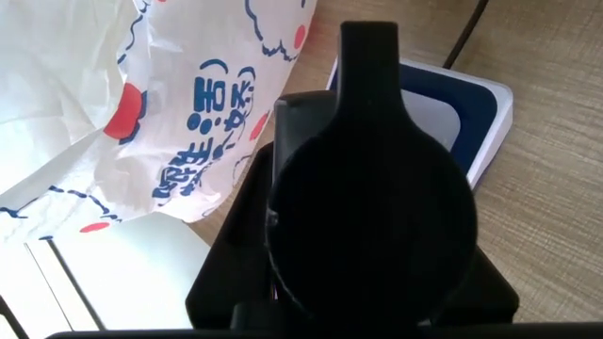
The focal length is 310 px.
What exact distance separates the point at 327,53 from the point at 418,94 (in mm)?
119

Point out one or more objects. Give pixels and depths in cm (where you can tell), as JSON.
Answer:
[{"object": "dark packet", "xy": [366, 203]}, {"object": "scanner", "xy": [471, 112], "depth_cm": 14.5}]

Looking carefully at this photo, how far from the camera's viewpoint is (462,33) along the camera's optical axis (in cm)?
20.5

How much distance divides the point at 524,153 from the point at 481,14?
9.4 cm

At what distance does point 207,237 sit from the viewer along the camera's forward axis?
304mm

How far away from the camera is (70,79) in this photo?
0.268 m

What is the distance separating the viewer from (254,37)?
162 mm

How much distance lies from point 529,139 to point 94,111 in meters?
0.338

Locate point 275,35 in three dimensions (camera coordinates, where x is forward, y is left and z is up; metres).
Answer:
(0.173, 0.014, 0.076)

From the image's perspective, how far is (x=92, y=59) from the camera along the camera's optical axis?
11.11 inches

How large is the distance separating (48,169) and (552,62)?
0.862ft

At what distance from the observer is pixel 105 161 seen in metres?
0.132

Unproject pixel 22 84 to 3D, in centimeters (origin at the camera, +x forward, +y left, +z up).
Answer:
(24.3, 22.0, 6.8)

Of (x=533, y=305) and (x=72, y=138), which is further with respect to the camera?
(x=72, y=138)

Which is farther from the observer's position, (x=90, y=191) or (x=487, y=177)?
(x=487, y=177)

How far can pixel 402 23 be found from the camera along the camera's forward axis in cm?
22.7

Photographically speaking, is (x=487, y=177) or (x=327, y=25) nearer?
(x=487, y=177)

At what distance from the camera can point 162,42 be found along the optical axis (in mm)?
138
